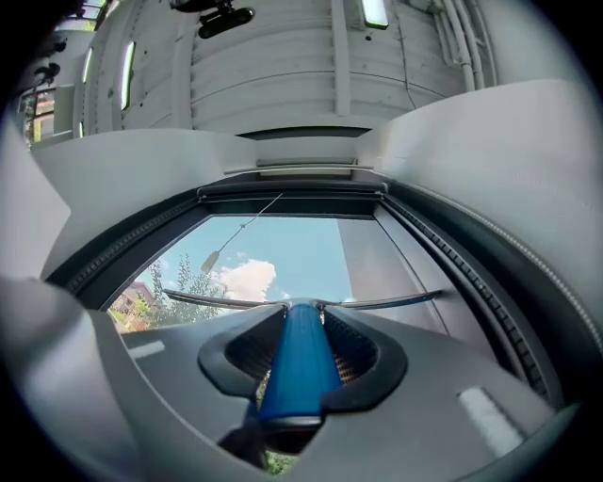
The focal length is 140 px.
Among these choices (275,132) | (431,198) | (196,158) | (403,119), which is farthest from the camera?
(275,132)

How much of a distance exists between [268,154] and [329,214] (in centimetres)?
87.2

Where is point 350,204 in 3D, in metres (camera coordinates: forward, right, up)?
(0.439, 0.149, 0.102)

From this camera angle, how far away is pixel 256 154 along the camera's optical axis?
995 millimetres

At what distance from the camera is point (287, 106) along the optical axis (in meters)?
1.052

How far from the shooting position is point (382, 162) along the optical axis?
0.530 meters

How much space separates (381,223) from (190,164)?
721 mm

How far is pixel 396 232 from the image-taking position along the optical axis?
30.6cm

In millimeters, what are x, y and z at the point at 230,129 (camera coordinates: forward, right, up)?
(1021, -669, 969)

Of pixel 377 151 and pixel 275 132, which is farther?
pixel 275 132

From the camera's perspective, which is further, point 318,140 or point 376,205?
point 318,140

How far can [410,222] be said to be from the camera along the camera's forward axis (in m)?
0.256

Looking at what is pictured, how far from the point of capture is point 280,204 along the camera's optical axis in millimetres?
462

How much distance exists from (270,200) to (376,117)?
1.180m

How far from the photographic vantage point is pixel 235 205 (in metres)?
0.480

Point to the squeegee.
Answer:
[294, 362]

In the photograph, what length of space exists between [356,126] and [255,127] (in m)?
0.839

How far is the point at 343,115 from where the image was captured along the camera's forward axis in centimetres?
91.1
